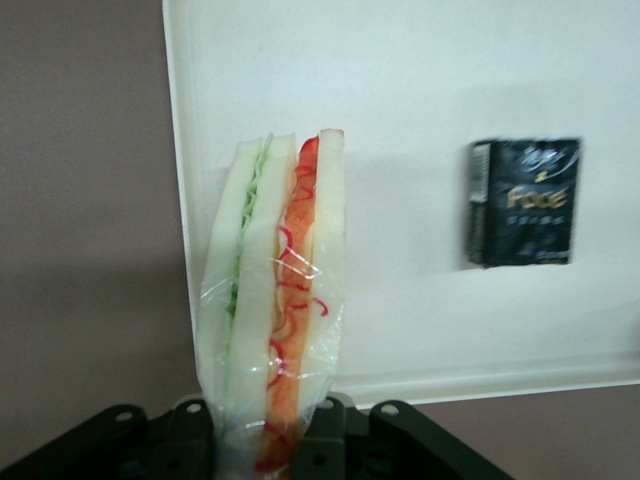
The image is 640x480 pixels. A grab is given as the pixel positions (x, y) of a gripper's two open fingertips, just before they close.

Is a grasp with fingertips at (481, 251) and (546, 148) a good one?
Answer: No

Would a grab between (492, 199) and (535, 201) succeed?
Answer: No

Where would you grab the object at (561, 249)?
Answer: [[443, 199], [581, 201]]

